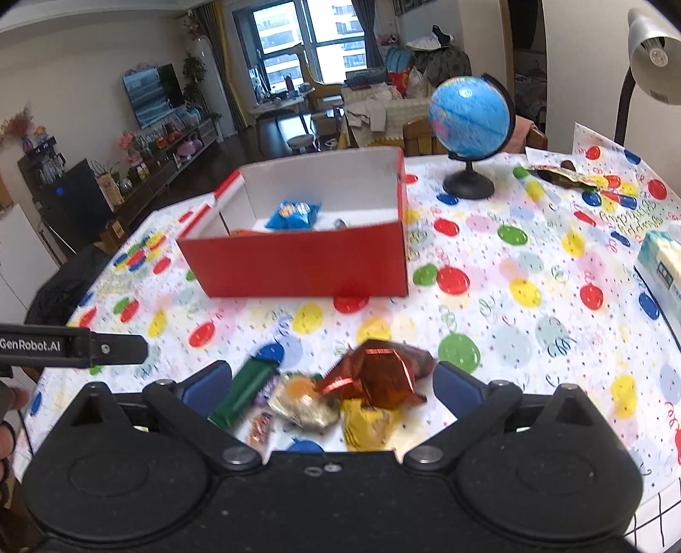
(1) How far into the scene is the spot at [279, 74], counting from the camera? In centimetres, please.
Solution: I'd estimate 404.0 centimeters.
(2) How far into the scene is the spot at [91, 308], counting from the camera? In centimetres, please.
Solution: I'd estimate 48.9 centimeters.
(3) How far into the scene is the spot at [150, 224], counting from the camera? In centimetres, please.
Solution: I'd estimate 68.9 centimeters.
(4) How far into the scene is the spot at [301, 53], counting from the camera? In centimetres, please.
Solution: I'd estimate 364.0 centimeters.
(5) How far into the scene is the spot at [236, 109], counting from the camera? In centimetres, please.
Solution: I'd estimate 414.7 centimeters.
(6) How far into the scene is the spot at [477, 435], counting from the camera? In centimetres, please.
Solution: I'd estimate 6.1 centimeters.
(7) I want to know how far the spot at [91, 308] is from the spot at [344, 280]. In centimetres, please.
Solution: That's roughly 50.8 centimeters.
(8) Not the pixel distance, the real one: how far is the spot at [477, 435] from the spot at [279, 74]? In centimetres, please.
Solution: The distance is about 528.3 centimeters.
